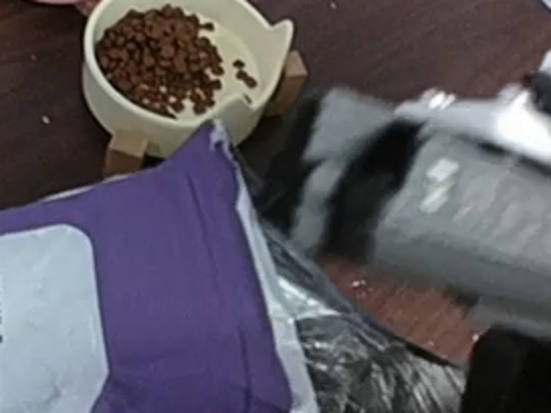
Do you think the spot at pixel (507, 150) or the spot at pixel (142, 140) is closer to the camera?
spot at pixel (507, 150)
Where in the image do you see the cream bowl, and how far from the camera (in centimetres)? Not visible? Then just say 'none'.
(263, 35), 44.6 cm
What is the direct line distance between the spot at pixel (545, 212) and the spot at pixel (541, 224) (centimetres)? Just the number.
0.2
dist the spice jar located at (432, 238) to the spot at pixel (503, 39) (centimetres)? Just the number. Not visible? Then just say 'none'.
none
